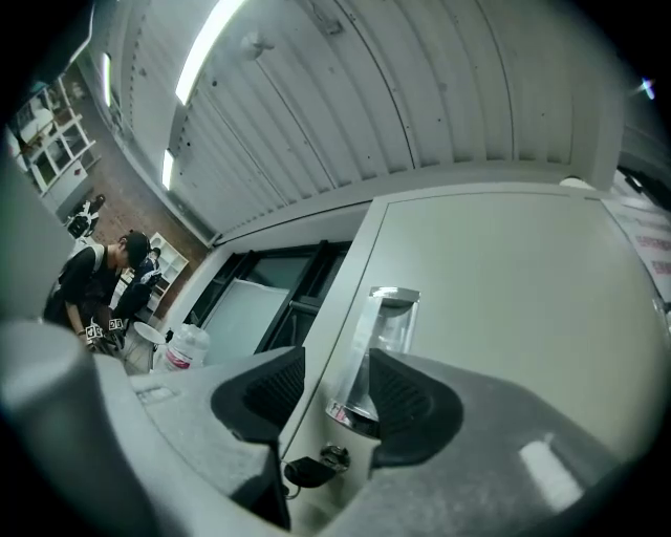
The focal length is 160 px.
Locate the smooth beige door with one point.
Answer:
(504, 272)

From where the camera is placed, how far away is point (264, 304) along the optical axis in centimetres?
154.8

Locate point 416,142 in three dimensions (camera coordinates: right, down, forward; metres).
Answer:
(0.549, -0.877, 0.845)

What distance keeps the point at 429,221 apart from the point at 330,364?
0.592ft

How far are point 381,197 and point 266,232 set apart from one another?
6.635 feet

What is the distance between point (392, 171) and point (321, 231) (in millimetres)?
844

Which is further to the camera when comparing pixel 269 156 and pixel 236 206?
pixel 236 206

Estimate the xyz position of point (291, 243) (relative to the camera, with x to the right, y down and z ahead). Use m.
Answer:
(-0.568, -0.330, 1.954)

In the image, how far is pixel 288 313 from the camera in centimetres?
119.9

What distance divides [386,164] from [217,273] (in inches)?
141.68

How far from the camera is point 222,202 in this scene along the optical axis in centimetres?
233.4

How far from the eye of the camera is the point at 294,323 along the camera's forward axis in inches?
46.82

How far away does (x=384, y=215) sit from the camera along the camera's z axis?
0.215 m

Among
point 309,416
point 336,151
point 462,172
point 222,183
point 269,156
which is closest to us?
point 309,416

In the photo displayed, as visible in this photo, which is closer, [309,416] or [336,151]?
[309,416]

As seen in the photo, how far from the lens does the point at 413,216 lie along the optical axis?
0.604ft

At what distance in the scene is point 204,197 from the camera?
2.398m

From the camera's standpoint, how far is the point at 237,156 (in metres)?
1.442
